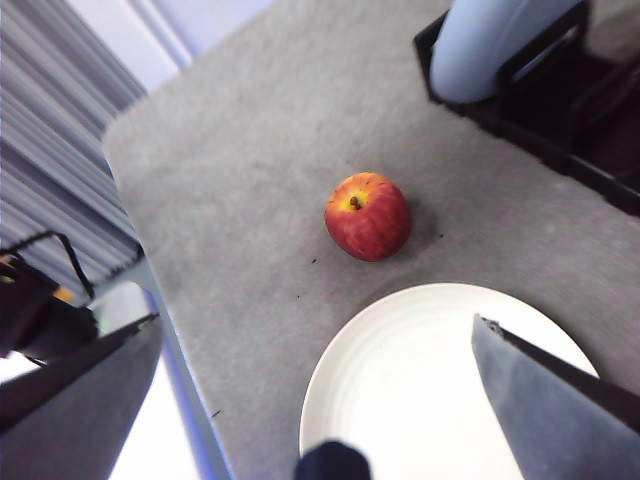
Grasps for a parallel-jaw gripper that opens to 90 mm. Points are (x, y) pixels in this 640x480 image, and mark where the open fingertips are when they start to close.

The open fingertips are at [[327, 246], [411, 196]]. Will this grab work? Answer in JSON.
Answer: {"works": true}

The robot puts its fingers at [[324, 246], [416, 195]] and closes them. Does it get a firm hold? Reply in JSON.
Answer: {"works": true}

